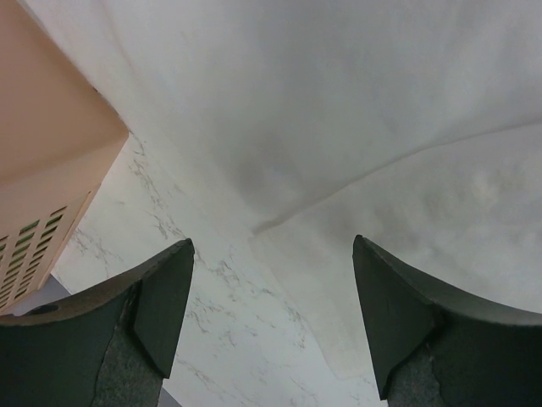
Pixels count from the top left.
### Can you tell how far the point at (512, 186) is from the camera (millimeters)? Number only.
126

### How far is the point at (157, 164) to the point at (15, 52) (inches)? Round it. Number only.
4

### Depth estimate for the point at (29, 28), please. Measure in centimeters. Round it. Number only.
19

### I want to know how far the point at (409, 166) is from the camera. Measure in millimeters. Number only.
140

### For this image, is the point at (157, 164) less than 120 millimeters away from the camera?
no

